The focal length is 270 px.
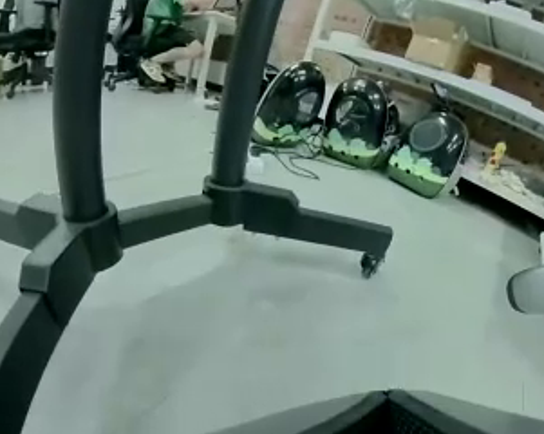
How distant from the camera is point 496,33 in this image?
1121mm

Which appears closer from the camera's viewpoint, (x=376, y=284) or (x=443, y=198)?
(x=376, y=284)

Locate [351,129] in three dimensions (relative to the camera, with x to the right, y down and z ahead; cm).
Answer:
(34.3, -41.4, 123.1)

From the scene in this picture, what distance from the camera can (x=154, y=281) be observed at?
16.86 inches

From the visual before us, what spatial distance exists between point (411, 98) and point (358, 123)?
1.254ft

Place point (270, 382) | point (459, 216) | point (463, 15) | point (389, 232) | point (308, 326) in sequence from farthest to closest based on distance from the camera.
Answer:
point (463, 15)
point (459, 216)
point (389, 232)
point (308, 326)
point (270, 382)

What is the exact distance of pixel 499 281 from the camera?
21.84 inches

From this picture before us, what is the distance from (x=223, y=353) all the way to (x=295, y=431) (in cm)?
28.1

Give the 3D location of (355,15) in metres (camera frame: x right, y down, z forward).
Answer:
(0.558, -1.750, 2.089)

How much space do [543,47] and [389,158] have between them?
1.093 m

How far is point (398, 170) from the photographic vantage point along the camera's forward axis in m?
1.182

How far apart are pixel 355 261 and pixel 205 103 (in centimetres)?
204.8

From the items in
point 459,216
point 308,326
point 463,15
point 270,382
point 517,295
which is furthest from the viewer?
point 463,15

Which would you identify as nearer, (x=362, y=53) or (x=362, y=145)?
(x=362, y=145)

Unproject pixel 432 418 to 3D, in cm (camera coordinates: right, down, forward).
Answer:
(4.7, 6.6, 6.3)

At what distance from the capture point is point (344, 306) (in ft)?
1.385

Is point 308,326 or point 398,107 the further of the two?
point 398,107

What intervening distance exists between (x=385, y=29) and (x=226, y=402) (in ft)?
8.281

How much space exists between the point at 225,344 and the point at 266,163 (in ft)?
2.653

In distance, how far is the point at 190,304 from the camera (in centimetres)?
39.4

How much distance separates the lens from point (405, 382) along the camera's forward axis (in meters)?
0.289

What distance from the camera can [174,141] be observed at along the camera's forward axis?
1136 mm

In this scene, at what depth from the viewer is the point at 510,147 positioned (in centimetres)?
141.9
